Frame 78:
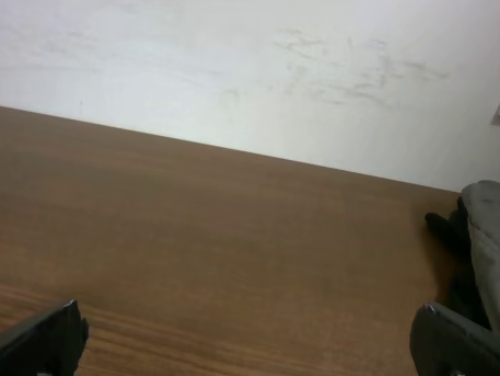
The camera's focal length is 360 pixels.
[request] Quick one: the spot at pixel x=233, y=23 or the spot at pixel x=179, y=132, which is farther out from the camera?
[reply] Given the spot at pixel x=179, y=132 and the spot at pixel x=233, y=23, the farther one from the lens is the spot at pixel x=179, y=132.
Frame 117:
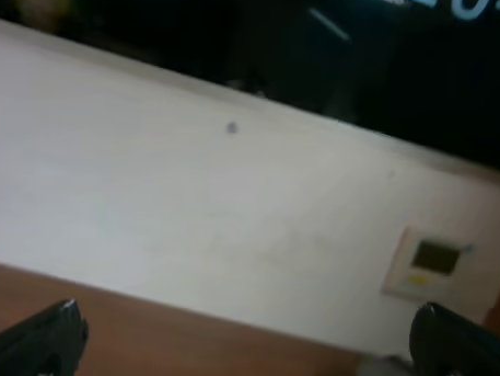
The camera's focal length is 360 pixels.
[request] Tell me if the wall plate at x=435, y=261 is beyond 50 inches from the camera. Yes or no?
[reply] no
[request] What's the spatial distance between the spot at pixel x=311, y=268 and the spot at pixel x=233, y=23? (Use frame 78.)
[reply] The spot at pixel x=311, y=268 and the spot at pixel x=233, y=23 are 15.1 inches apart.
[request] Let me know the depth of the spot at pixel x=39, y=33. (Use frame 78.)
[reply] The image puts the spot at pixel x=39, y=33 at a depth of 22.7 inches.
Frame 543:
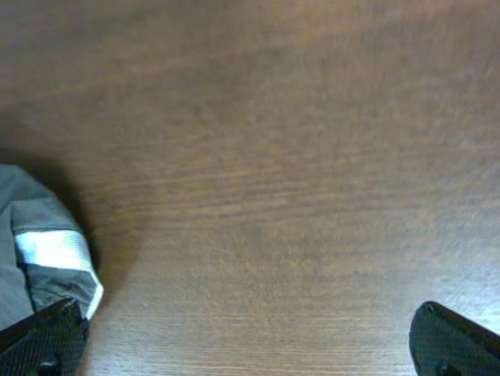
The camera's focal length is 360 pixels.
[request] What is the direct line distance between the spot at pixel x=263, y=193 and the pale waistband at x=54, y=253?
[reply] The segment joining the spot at pixel x=263, y=193 and the pale waistband at x=54, y=253 has a length of 6.1 inches.
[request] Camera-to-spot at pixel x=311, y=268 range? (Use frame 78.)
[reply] The range from the camera to the spot at pixel x=311, y=268 is 14.8 inches.
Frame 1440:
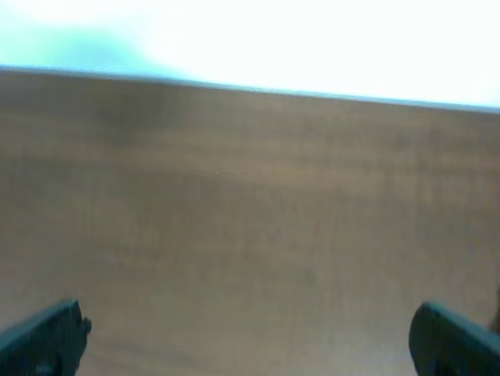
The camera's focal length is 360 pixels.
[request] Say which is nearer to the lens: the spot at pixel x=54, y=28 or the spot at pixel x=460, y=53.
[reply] Of the spot at pixel x=54, y=28 and the spot at pixel x=460, y=53, the lower depth value goes to the spot at pixel x=460, y=53.
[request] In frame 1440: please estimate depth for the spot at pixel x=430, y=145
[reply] The depth of the spot at pixel x=430, y=145 is 18.6 inches.
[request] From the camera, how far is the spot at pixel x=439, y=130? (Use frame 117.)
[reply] Measured from the camera, the spot at pixel x=439, y=130 is 22.8 inches away.
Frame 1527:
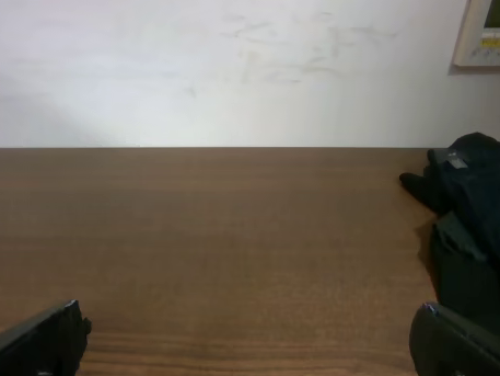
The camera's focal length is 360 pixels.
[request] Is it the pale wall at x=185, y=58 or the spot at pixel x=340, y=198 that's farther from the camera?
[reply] Out of the pale wall at x=185, y=58 and the spot at pixel x=340, y=198, the one further from the camera is the pale wall at x=185, y=58.
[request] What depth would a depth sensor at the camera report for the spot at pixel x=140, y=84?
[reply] The camera's distance to the spot at pixel x=140, y=84 comes out to 22.7 inches.
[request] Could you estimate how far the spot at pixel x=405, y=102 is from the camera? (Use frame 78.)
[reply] The image puts the spot at pixel x=405, y=102 at a depth of 22.5 inches.
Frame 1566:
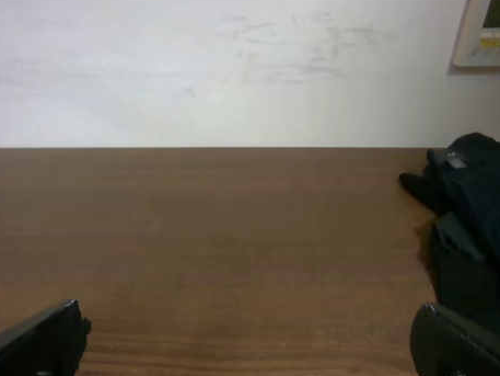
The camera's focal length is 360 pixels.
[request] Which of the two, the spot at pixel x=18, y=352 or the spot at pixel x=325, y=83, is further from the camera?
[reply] Between the spot at pixel x=18, y=352 and the spot at pixel x=325, y=83, the object deeper in the scene is the spot at pixel x=325, y=83.
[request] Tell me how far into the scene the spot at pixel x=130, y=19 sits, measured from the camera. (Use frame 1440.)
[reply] The camera's distance to the spot at pixel x=130, y=19 comes out to 18.1 inches.
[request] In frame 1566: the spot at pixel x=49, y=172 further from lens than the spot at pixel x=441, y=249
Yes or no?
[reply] yes
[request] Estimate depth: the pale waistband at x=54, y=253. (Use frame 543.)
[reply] The camera is separated from the pale waistband at x=54, y=253 by 9.8 inches.
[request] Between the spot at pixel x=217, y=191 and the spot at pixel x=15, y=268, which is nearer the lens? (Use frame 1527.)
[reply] Of the spot at pixel x=15, y=268 and the spot at pixel x=217, y=191, the lower depth value goes to the spot at pixel x=15, y=268.
